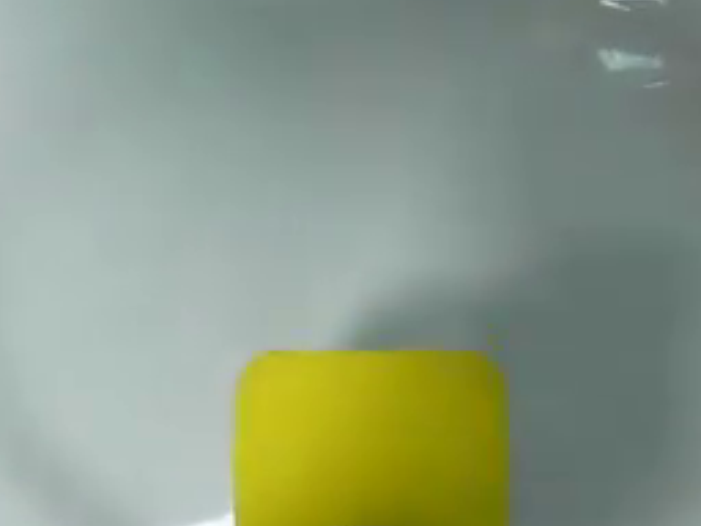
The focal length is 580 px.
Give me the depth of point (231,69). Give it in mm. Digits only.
195
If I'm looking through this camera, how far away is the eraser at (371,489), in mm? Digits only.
98
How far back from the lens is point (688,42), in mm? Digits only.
188
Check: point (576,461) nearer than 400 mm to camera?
yes
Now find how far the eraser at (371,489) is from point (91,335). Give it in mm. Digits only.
117
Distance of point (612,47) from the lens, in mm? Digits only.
188
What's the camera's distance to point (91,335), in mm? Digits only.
173
